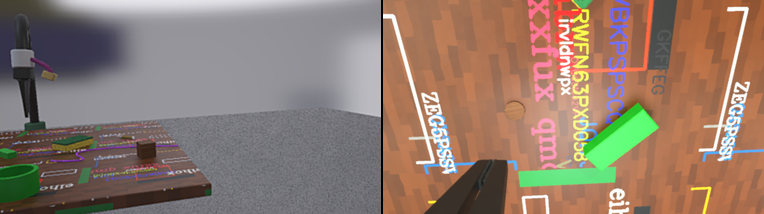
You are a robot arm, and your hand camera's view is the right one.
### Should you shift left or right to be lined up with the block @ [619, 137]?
right

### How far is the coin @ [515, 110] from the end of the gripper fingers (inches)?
4.0 in

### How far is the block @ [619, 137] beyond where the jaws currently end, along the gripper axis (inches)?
3.5 in

